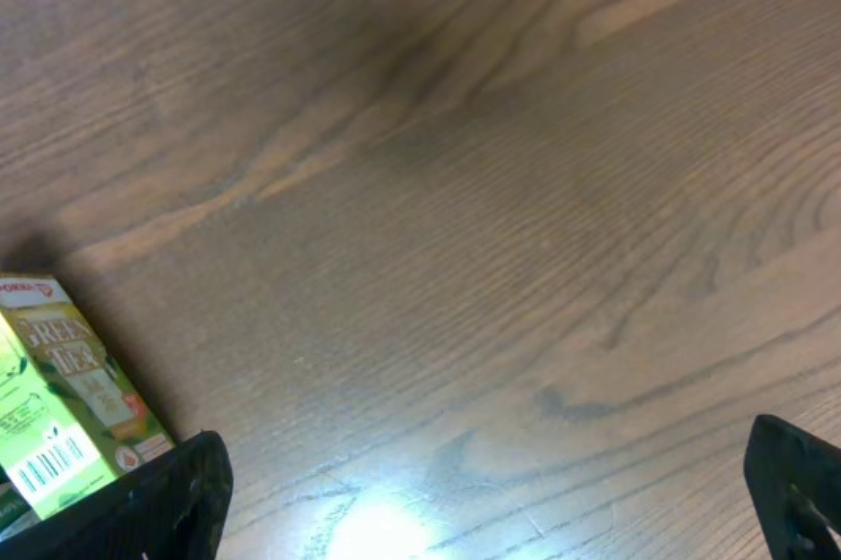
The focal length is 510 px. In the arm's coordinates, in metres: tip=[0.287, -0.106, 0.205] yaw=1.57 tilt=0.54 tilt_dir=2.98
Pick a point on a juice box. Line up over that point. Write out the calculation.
Juice box: at (68, 428)
Spot straight below the gripper: (442, 375)
Error right in the picture: about -0.175 m
Error up in the picture: about -0.020 m
Picture right, in the arm's axes = (cos(yaw), sin(yaw)) = (cos(1.57), sin(1.57)) = (0.001, 1.000)
Picture up, in the arm's axes = (-sin(yaw), cos(yaw)) = (-1.000, 0.001)
Move = error right * picture right + error up * picture up = -0.175 * (0.001, 1.000) + (-0.020) * (-1.000, 0.001) = (0.020, -0.175) m
Target = tip + move = (0.287, -0.106) + (0.020, -0.175) = (0.307, -0.281) m
Length of the move = sqrt(0.020^2 + (-0.175)^2) = 0.176 m
Already lined up (within 0.02 m)? 0.176 >= 0.02, so no
